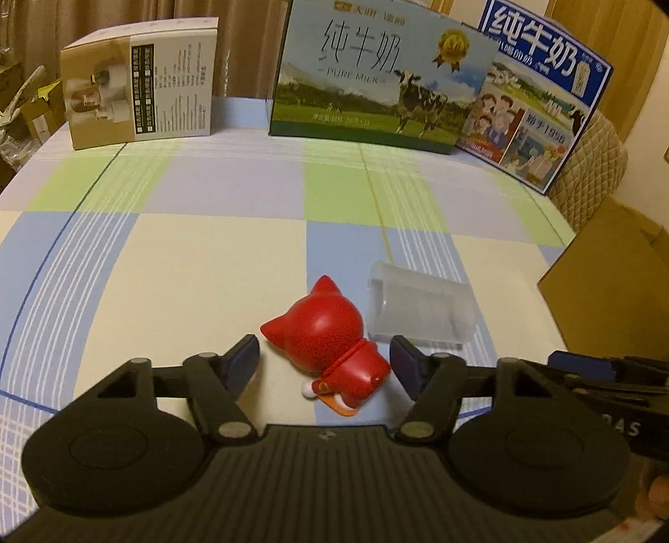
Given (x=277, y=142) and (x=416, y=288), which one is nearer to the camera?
(x=416, y=288)

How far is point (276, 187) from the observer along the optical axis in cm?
28.6

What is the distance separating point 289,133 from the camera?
352mm

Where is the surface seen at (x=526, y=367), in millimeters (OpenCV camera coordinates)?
(64, 32, 82)

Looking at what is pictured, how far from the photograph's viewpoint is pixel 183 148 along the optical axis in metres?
0.30

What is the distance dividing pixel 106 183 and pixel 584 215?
99.5 centimetres

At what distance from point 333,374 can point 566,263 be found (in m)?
0.25

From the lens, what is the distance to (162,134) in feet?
0.99

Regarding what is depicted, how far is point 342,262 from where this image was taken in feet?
0.79

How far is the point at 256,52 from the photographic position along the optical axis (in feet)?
3.23

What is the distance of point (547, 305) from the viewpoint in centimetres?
26.1

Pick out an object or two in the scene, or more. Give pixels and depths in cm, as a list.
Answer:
- checked counter [188,267]: 20.6 cm
- frosted plastic cup [420,311]: 19.1 cm
- red figurine [330,347]: 15.1 cm

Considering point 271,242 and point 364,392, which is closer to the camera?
point 364,392

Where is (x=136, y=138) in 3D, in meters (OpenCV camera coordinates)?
(-0.220, -0.148, 0.290)

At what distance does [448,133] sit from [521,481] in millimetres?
449

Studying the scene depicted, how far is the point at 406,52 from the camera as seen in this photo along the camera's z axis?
293 millimetres

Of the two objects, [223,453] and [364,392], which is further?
[364,392]

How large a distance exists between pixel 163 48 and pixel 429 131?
0.35 meters
